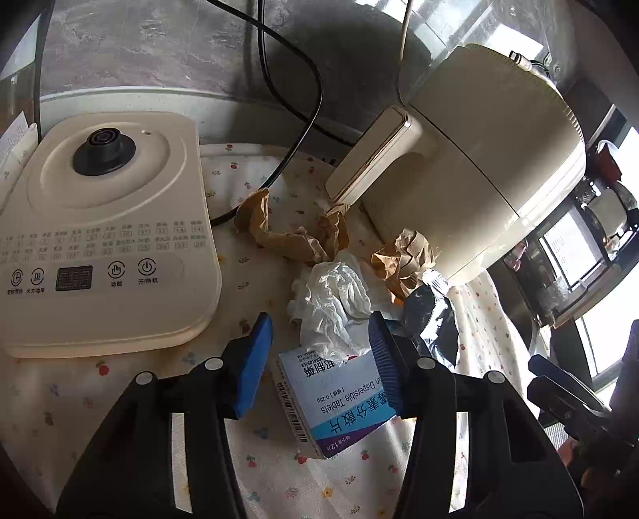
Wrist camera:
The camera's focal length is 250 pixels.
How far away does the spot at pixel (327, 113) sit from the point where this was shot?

29.6 centimeters

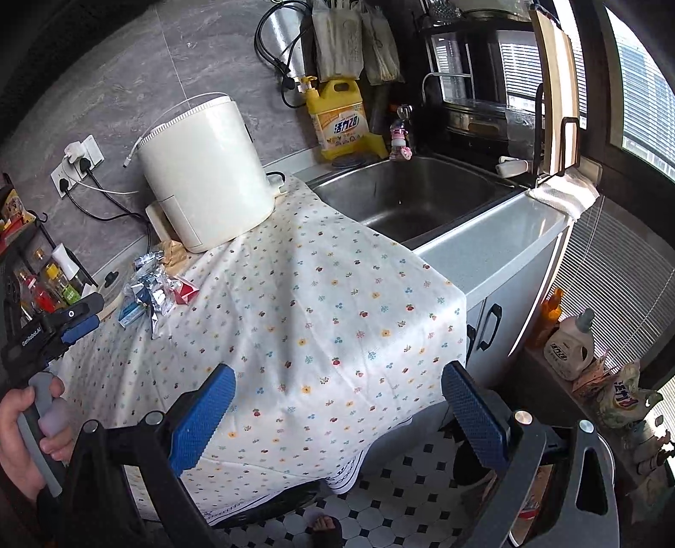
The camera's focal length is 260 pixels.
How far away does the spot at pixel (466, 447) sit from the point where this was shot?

78.4 centimeters

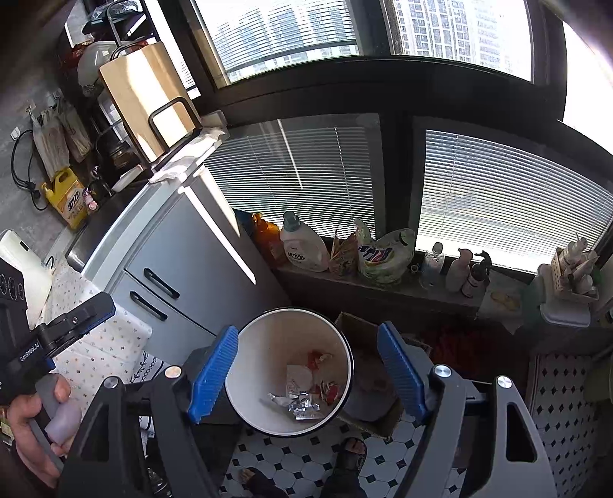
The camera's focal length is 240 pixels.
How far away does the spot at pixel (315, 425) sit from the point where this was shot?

30.6 centimeters

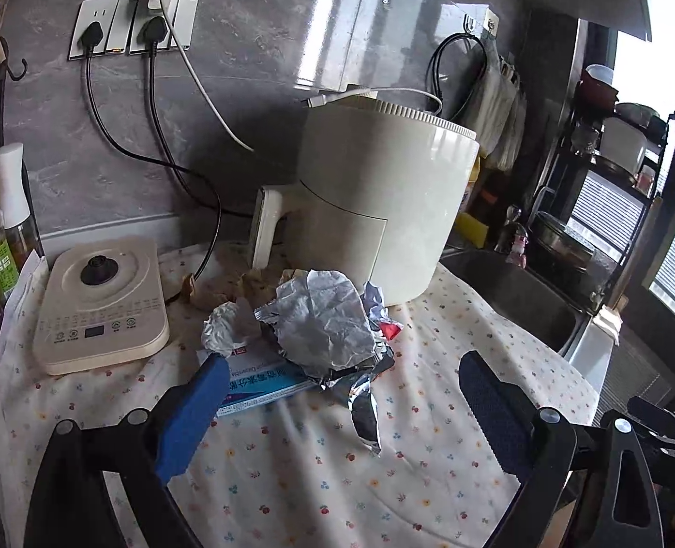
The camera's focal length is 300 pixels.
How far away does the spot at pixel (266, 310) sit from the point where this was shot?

26.8 centimeters

